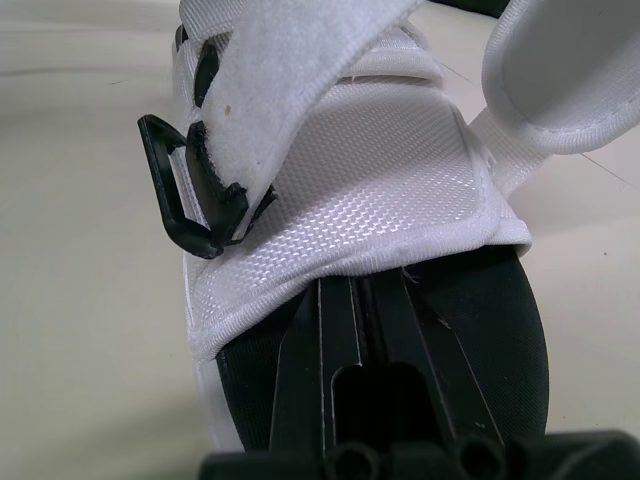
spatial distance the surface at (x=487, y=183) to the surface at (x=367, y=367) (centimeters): 6.1
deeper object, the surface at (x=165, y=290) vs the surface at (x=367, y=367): surface at (x=165, y=290)
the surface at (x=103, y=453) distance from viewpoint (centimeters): 7.8
